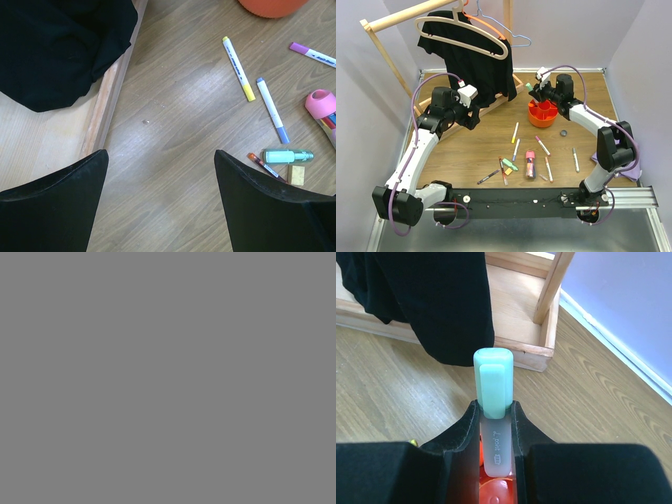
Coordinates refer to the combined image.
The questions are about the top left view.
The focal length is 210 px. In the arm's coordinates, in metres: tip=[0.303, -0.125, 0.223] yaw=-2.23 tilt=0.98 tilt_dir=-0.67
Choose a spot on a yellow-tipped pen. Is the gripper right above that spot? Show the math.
Yellow-tipped pen: at (239, 68)
Going straight down, the gripper lands at: (163, 152)
Offset right in the image ~ 0.132 m
Offset up in the image ~ 0.145 m
Image right, in the arm's axes = (cos(yaw), sin(yaw)) = (cos(-2.23), sin(-2.23)) = (-0.612, -0.790)
Image up, in the arm's axes = (-sin(yaw), cos(yaw)) = (0.790, -0.612)
Move = offset right * image right + offset up * image up = 0.132 * (-0.612, -0.790) + 0.145 * (0.790, -0.612) = (0.034, -0.193) m
New position = tip + move = (0.303, -0.125) + (0.034, -0.193) = (0.337, -0.318) m
Distance to move = sqrt(0.034**2 + (-0.193)**2) = 0.196 m
Lined up (within 0.02 m)? 0.196 >= 0.02, so no
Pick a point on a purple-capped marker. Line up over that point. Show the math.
Purple-capped marker: at (313, 54)
Going straight down, the gripper lands at: (163, 152)
Offset right in the image ~ 0.268 m
Offset up in the image ~ 0.172 m
Image right, in the arm's axes = (cos(yaw), sin(yaw)) = (cos(-2.23), sin(-2.23)) = (-0.612, -0.790)
Image up, in the arm's axes = (-sin(yaw), cos(yaw)) = (0.790, -0.612)
Move = offset right * image right + offset up * image up = 0.268 * (-0.612, -0.790) + 0.172 * (0.790, -0.612) = (-0.028, -0.317) m
New position = tip + move = (0.303, -0.125) + (-0.028, -0.317) = (0.275, -0.442) m
Distance to move = sqrt((-0.028)**2 + (-0.317)**2) = 0.318 m
Lined up before the move (within 0.02 m)? 0.318 >= 0.02, so no
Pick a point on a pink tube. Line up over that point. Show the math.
Pink tube: at (323, 107)
Going straight down, the gripper lands at: (163, 152)
Offset right in the image ~ 0.258 m
Offset up in the image ~ 0.071 m
Image right, in the arm's axes = (cos(yaw), sin(yaw)) = (cos(-2.23), sin(-2.23)) = (-0.612, -0.790)
Image up, in the arm's axes = (-sin(yaw), cos(yaw)) = (0.790, -0.612)
Move = offset right * image right + offset up * image up = 0.258 * (-0.612, -0.790) + 0.071 * (0.790, -0.612) = (-0.102, -0.247) m
New position = tip + move = (0.303, -0.125) + (-0.102, -0.247) = (0.201, -0.372) m
Distance to move = sqrt((-0.102)**2 + (-0.247)**2) = 0.267 m
Lined up before the move (within 0.02 m)? 0.267 >= 0.02, so no
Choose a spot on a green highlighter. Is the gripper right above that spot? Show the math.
Green highlighter: at (287, 156)
Going straight down, the gripper lands at: (163, 152)
Offset right in the image ~ 0.210 m
Offset up in the image ~ -0.007 m
Image right, in the arm's axes = (cos(yaw), sin(yaw)) = (cos(-2.23), sin(-2.23)) = (-0.612, -0.790)
Image up, in the arm's axes = (-sin(yaw), cos(yaw)) = (0.790, -0.612)
Move = offset right * image right + offset up * image up = 0.210 * (-0.612, -0.790) + (-0.007) * (0.790, -0.612) = (-0.134, -0.162) m
New position = tip + move = (0.303, -0.125) + (-0.134, -0.162) = (0.169, -0.287) m
Distance to move = sqrt((-0.134)**2 + (-0.162)**2) = 0.210 m
Lined up (within 0.02 m)? 0.210 >= 0.02, so no
